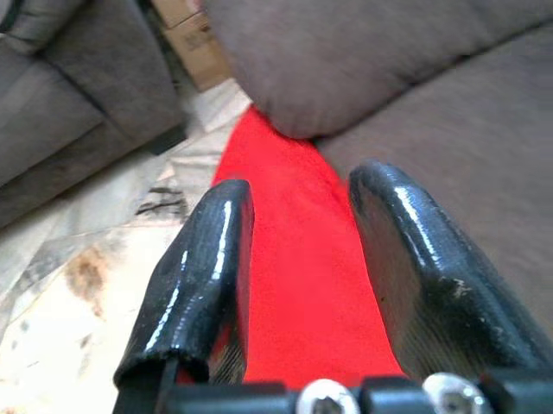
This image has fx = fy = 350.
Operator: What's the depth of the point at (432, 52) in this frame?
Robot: 361 mm.
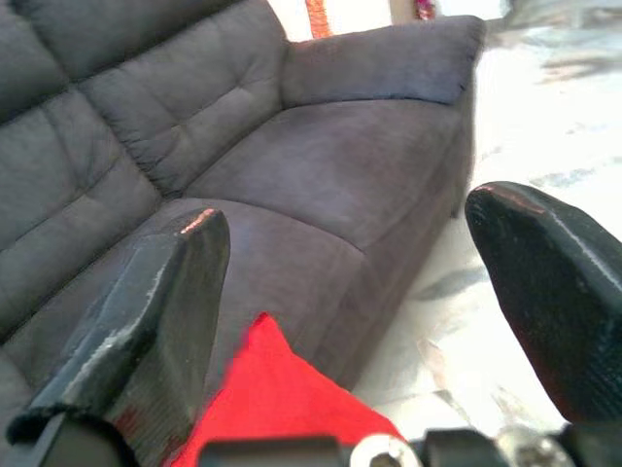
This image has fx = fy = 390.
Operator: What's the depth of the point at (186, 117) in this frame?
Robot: 999 mm.
